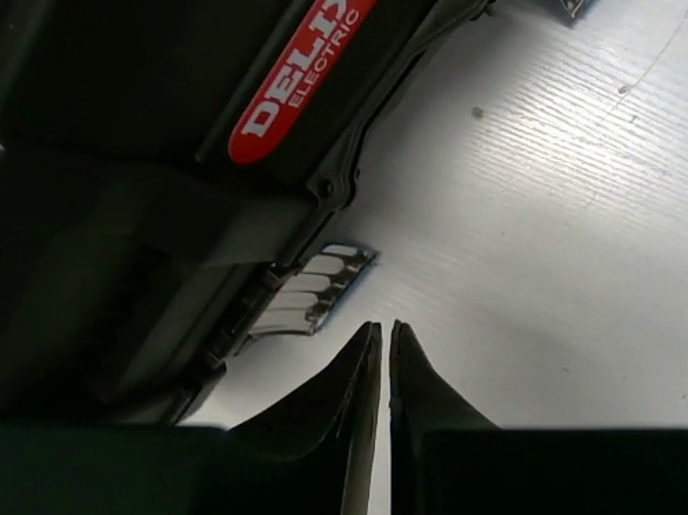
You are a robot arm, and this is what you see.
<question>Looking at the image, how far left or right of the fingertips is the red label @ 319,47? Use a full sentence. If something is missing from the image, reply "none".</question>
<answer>The side offset from the fingertips to the red label @ 319,47 works out to 2.0 cm left.</answer>
